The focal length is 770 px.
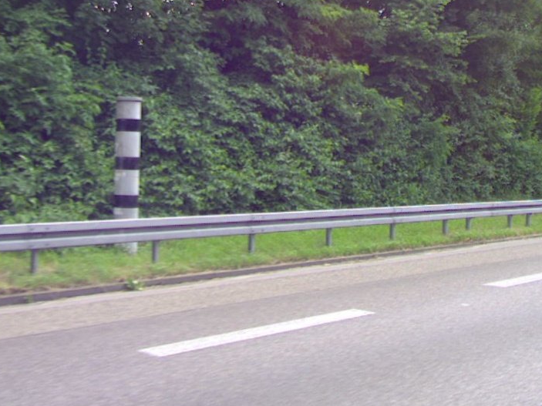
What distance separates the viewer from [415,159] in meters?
20.4

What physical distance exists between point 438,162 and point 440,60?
8.62 ft

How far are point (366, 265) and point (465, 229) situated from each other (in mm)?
5133

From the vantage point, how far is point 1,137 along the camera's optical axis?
1208 cm

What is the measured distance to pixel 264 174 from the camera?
50.1 ft

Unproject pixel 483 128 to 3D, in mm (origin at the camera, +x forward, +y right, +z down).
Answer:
(23045, 5983, -2086)

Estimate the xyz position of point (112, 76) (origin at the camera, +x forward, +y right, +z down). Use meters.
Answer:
(14.26, -3.01, -2.32)

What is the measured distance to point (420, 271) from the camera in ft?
38.9

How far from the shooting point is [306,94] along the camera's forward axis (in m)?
17.2

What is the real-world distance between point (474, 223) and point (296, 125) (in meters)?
4.44

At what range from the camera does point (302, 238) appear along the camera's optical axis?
1350 cm

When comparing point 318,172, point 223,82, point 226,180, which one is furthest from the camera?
point 318,172

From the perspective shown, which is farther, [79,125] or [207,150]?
[207,150]

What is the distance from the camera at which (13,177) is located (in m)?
11.8

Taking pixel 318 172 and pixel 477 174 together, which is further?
pixel 477 174

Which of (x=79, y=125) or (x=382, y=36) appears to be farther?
(x=382, y=36)

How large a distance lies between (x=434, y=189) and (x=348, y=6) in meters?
5.08

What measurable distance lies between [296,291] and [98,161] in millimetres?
5109

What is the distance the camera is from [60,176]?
12509 millimetres

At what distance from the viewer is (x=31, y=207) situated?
11272 millimetres

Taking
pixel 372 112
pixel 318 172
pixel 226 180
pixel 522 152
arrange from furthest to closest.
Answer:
pixel 522 152, pixel 372 112, pixel 318 172, pixel 226 180

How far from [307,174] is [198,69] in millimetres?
3246

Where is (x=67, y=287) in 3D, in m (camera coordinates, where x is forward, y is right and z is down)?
(9.19, -2.49, 1.01)
